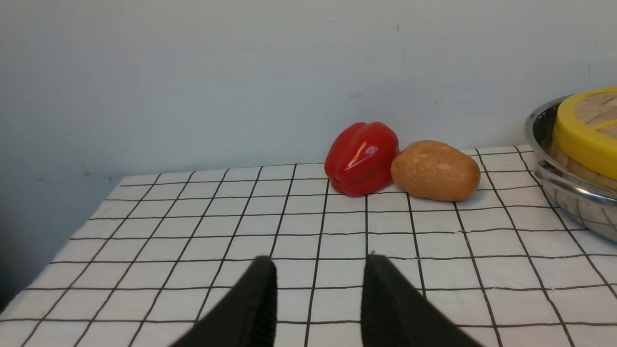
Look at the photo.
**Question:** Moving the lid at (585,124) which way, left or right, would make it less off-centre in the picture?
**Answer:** Left

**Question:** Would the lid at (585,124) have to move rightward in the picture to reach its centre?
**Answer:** No

